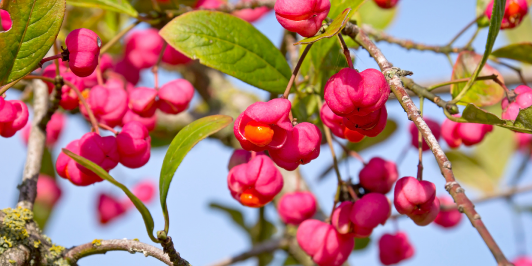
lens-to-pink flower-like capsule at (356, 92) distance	0.12 m
